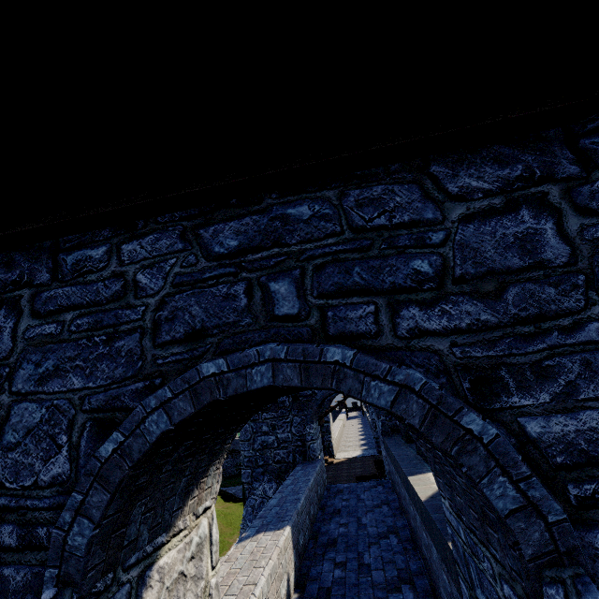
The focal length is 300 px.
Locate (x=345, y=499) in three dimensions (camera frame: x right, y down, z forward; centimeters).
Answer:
(165, 713, 1069)

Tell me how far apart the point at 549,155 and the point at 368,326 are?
1.99 m

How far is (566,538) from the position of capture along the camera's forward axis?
1.62 meters

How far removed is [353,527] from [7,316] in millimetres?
9333

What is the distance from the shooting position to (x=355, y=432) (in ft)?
104

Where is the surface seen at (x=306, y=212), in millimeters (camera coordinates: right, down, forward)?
(61, -754, 2607)

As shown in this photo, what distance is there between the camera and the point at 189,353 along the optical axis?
2.42m

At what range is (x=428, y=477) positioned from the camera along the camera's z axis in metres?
6.21

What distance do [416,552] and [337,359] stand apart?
7399 mm

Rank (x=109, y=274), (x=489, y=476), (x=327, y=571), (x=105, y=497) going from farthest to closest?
(x=327, y=571) > (x=109, y=274) > (x=105, y=497) > (x=489, y=476)

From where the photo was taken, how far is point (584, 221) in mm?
2180

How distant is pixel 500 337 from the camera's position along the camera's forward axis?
2.05 m

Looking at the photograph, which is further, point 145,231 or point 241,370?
point 145,231

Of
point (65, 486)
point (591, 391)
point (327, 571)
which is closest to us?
point (591, 391)

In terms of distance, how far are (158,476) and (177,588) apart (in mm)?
1323

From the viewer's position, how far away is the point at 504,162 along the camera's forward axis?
2424 mm

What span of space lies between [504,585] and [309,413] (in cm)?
1176

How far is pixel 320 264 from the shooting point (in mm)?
2441

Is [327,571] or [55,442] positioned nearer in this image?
[55,442]

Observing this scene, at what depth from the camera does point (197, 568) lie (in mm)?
3297

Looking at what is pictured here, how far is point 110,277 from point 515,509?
345cm

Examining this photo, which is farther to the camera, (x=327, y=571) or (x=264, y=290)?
(x=327, y=571)

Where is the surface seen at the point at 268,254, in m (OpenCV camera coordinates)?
(-0.27, -0.39, 2.55)
